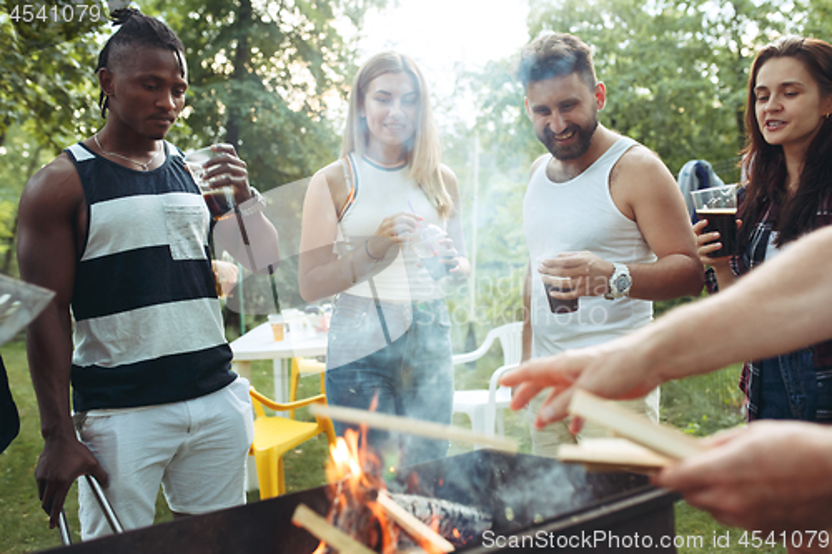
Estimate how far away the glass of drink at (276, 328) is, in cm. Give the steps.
Opposite edges: (274, 313), (280, 341)
Actual size ≈ 23.6 cm
Size in pixels = √((280 - 274)² + (341 - 313)²) = 29 px
Focal length ≈ 540 px
Depth = focal length · actual size / size in pixels = 540 · 23.6 / 29 = 439.4 cm
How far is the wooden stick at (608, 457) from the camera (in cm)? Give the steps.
Opposite edges: (557, 454), (673, 461)
Actual size ≈ 22.4 cm
Size in pixels = √((673 - 557)² + (461 - 454)²) = 116 px
Depth = focal length · actual size / size in pixels = 540 · 22.4 / 116 = 104.3 cm
